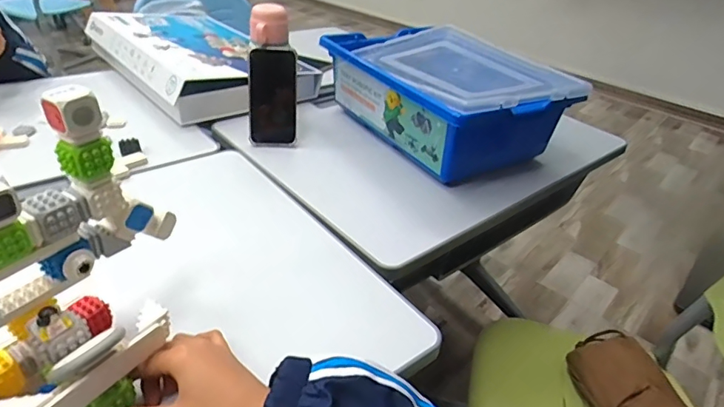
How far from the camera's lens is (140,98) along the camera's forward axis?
93.3cm

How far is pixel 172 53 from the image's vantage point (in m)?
0.945

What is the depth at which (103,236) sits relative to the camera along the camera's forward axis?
44.1 centimetres

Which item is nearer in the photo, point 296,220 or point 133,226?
point 133,226

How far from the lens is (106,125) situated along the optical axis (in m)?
0.844

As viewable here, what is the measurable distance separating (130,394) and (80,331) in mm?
73

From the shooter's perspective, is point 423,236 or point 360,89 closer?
point 423,236

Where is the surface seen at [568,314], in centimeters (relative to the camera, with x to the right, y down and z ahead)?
(57.0, 30.8, 133.0)

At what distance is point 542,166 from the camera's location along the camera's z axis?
0.865m

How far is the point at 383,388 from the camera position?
0.423 m

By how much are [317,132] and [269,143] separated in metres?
0.117

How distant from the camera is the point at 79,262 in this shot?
15.90 inches

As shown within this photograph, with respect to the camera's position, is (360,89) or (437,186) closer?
(437,186)

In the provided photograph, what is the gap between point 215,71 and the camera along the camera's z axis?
0.845m

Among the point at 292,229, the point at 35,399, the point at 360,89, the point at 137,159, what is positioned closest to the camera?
the point at 35,399

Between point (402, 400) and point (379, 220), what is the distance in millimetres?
400

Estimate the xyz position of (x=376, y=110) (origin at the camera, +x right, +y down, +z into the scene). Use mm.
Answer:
(25, -163, 842)

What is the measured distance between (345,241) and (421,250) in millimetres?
190

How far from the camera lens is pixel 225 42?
1.094 m

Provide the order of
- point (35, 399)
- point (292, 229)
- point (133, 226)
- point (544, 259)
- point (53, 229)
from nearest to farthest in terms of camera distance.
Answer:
1. point (35, 399)
2. point (53, 229)
3. point (133, 226)
4. point (292, 229)
5. point (544, 259)

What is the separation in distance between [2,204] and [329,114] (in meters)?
0.673

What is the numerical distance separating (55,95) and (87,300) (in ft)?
0.661

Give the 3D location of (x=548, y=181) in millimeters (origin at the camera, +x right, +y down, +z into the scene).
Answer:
(342, -40, 883)
